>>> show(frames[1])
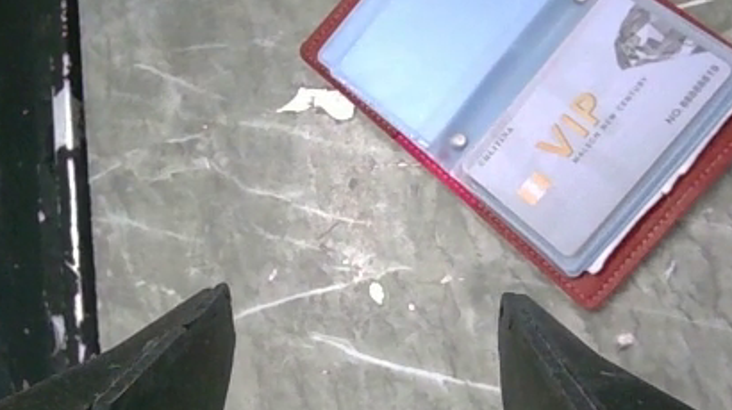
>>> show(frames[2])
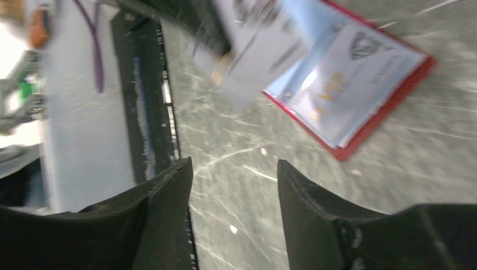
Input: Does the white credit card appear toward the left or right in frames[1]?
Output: right
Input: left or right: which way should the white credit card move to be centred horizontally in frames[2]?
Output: left
